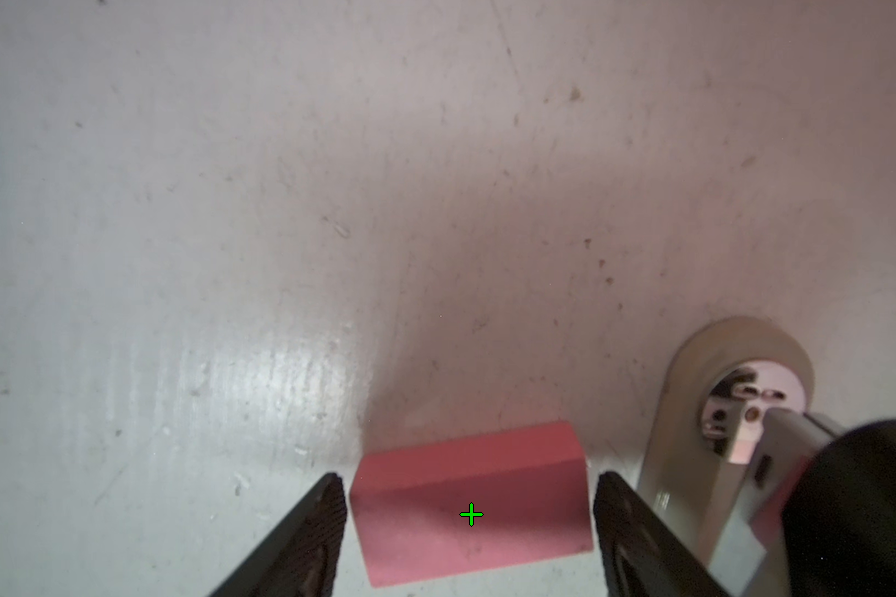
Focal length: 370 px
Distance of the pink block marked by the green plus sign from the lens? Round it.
4 in

